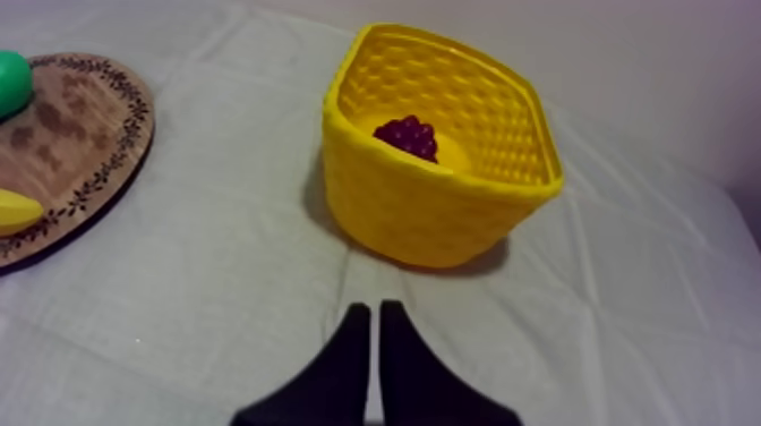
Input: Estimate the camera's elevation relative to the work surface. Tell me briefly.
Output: The camera is at 0.26 metres.
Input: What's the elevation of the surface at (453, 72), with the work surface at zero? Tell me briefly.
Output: Its height is 0.07 metres.
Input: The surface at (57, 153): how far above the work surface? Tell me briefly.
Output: It's 0.00 metres up.
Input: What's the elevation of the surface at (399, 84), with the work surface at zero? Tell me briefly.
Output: It's 0.04 metres up.
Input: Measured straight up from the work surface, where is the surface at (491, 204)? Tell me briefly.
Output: Its height is 0.09 metres.
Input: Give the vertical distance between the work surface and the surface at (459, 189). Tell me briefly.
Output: It's 0.10 metres up.
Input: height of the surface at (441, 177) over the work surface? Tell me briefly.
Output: It's 0.10 metres up.
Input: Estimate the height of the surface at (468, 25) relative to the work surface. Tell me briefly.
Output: It's 0.06 metres up.
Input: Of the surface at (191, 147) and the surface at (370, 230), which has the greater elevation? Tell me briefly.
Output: The surface at (370, 230) is higher.
